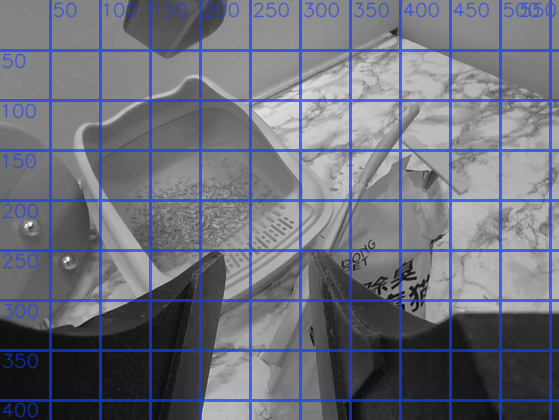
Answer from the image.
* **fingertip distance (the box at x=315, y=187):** 0.309 meters.
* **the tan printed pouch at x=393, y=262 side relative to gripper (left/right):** Right.
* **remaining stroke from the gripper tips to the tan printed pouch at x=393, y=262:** 0.049 meters.
